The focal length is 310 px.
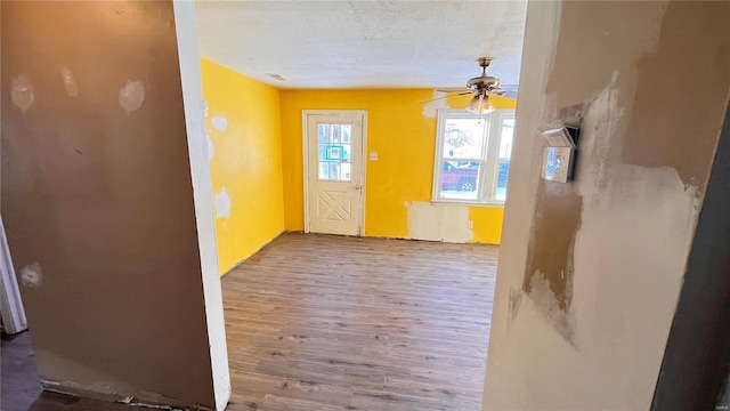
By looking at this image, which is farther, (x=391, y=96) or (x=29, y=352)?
(x=391, y=96)

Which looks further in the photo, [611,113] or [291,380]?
[291,380]

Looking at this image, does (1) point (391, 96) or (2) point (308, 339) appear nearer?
(2) point (308, 339)

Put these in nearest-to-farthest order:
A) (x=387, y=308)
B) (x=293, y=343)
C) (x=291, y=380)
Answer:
(x=291, y=380) < (x=293, y=343) < (x=387, y=308)

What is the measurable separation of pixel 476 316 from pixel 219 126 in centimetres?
308

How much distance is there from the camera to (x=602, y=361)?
636 millimetres

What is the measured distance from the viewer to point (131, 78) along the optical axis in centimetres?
127

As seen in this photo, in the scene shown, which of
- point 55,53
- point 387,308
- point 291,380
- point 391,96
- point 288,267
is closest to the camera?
point 55,53

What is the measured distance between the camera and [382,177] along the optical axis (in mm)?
4695

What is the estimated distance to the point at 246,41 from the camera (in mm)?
2352

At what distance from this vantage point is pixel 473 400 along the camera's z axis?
183 centimetres

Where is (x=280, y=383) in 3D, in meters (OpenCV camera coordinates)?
(-0.53, 1.10, 1.92)

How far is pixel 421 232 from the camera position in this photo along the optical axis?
4758 millimetres

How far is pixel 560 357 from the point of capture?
80cm

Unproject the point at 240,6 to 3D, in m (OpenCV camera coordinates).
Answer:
(-0.70, -1.11, 1.73)

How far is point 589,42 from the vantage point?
71cm

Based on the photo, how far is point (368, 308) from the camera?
280cm

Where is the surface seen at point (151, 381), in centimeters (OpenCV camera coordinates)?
(-117, 96, 169)

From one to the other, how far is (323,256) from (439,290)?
62.9 inches

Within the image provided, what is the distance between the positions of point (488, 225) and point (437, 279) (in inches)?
61.9

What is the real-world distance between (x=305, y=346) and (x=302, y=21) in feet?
7.23

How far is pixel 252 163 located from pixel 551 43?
3.64 m

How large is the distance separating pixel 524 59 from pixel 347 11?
1.15 meters
